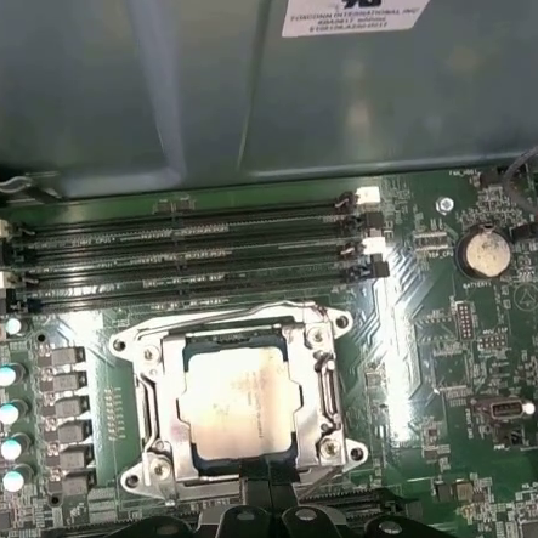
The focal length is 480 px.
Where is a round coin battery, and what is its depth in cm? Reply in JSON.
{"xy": [481, 253], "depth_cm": 20.8}
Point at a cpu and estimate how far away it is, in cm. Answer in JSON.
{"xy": [237, 397], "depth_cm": 19.6}
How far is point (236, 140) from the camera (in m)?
0.166
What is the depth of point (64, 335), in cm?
20.2
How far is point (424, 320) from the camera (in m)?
0.211
